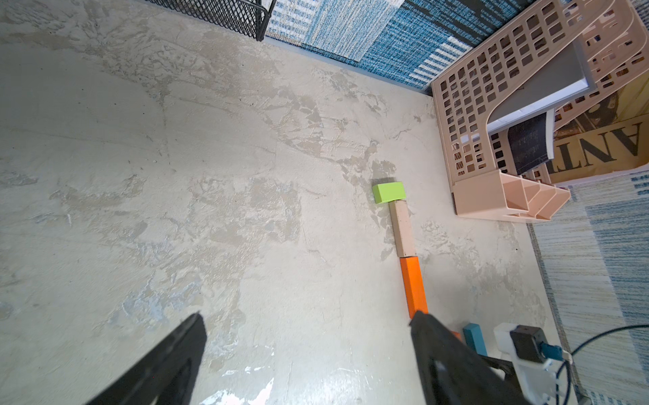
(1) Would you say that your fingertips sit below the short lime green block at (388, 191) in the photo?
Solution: Yes.
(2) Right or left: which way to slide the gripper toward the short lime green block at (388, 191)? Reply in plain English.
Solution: Relative to the gripper, the short lime green block at (388, 191) is on the right.
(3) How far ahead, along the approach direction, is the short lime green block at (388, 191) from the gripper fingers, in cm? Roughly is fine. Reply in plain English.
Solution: Depth-wise, along the approach, the short lime green block at (388, 191) lies in front of the fingers by 28 cm.
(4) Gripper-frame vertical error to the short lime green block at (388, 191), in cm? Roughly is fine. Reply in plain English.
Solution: For the arm to point straight at the short lime green block at (388, 191), its up/down shift in the tool frame is 8 cm down.
